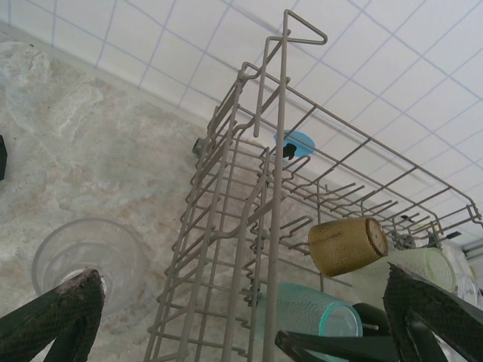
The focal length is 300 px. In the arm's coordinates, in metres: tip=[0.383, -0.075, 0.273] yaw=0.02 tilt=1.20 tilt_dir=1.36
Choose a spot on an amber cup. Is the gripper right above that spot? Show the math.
Amber cup: at (348, 244)
Where the gripper would land: below the image
Gap right in the image ≈ 0.230 m
Gap up in the image ≈ 0.126 m
Image right, in the arm's axes = (cos(yaw), sin(yaw)) = (cos(0.02), sin(0.02)) = (1.000, 0.020)
Image up, in the arm's axes = (-sin(yaw), cos(yaw)) = (-0.020, 1.000)
Move = gap right × image right + gap up × image up = 0.230 × (1.000, 0.020) + 0.126 × (-0.020, 1.000) = (0.227, 0.131) m
Target = tip + move = (0.383, -0.075) + (0.227, 0.131) = (0.610, 0.056) m
Distance to move = √(0.227² + 0.131²) = 0.262 m
Lined up (within 0.02 m)? 0.262 ≥ 0.02, so no
